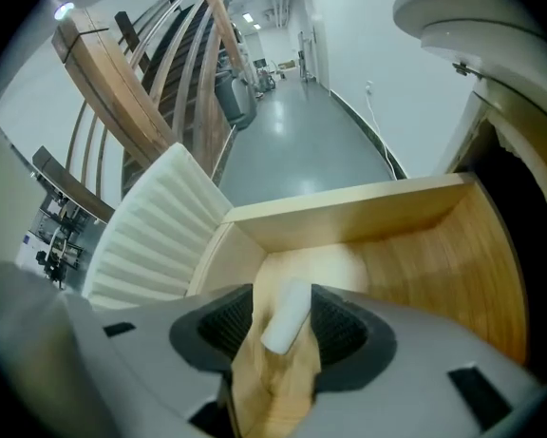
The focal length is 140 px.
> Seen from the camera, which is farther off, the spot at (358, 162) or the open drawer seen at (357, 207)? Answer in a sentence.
Of the spot at (358, 162) and the open drawer seen at (357, 207), the camera is farther from the spot at (358, 162).
